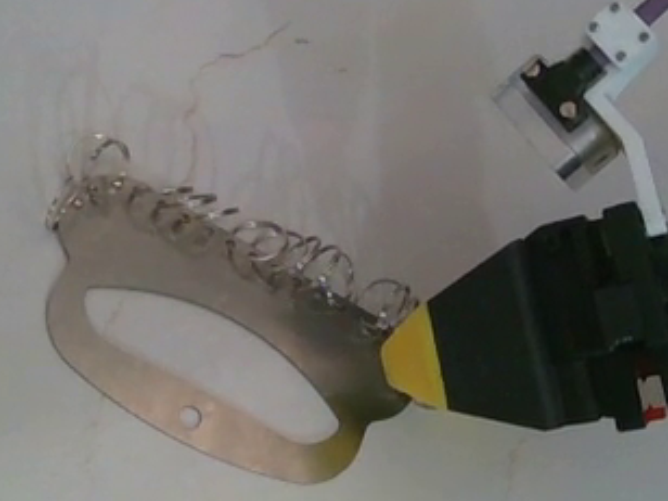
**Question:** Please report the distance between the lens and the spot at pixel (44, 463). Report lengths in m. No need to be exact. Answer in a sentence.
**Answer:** That's 0.27 m.

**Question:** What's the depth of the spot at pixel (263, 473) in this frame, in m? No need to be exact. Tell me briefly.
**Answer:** About 0.29 m from the camera.

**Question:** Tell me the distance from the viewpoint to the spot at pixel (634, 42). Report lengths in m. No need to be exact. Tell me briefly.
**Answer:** Maybe 0.27 m.

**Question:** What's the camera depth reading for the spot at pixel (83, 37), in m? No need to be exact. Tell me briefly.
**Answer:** Roughly 0.35 m from the viewpoint.

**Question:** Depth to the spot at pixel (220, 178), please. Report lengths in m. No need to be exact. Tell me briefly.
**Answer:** Roughly 0.35 m.

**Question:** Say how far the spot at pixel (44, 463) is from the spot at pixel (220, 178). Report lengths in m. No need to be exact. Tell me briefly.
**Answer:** Approximately 0.13 m.

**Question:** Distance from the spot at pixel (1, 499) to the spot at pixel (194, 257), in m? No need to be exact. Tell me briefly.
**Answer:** Estimated: 0.11 m.

